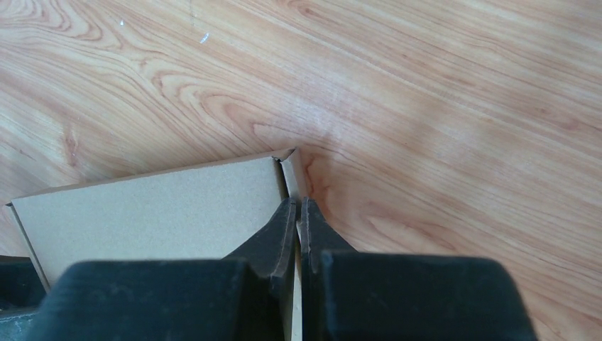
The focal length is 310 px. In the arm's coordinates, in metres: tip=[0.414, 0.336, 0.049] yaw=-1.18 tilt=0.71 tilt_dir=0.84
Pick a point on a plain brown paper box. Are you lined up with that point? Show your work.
Plain brown paper box: at (180, 213)
Where the gripper would land if lowered straight down: (307, 186)
Gap right in the picture ≈ -0.062 m
Gap up in the picture ≈ -0.012 m
Picture right, in the arm's axes = (cos(yaw), sin(yaw)) = (cos(-1.18), sin(-1.18)) = (0.381, -0.925)
Picture up, in the arm's axes = (-sin(yaw), cos(yaw)) = (0.925, 0.381)
Move = gap right × picture right + gap up × picture up = -0.062 × (0.381, -0.925) + (-0.012) × (0.925, 0.381) = (-0.035, 0.053) m
Goal = tip + move = (0.414, 0.336) + (-0.035, 0.053) = (0.379, 0.389) m
Distance to move = √((-0.035)² + 0.053²) = 0.064 m
Lined up (within 0.02 m)? 0.064 ≥ 0.02, so no
